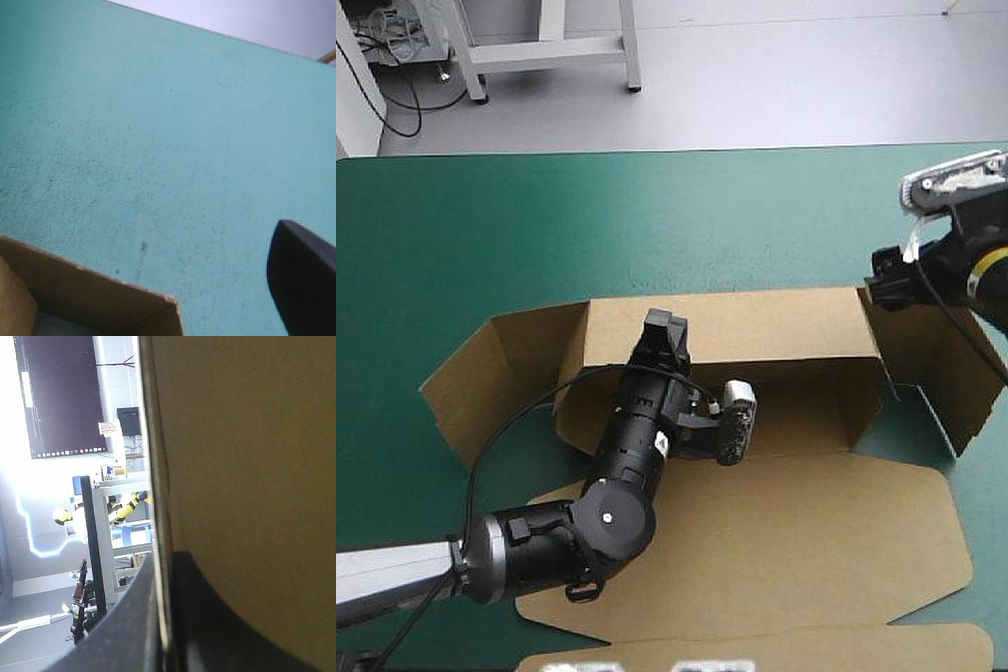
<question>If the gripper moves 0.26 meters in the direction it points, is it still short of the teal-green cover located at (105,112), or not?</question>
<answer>yes</answer>
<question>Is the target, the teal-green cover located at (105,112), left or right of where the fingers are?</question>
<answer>left</answer>
